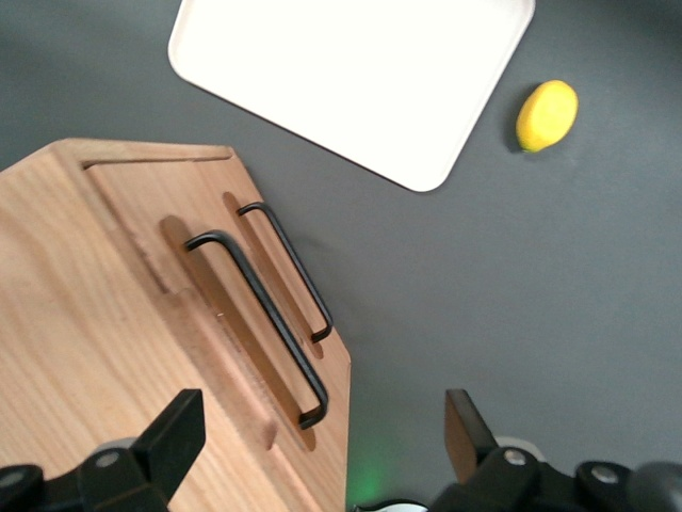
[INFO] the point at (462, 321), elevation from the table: 0.0 cm
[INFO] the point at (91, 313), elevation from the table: 33.4 cm
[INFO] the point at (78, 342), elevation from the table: 33.5 cm
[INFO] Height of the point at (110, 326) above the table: 33.5 cm
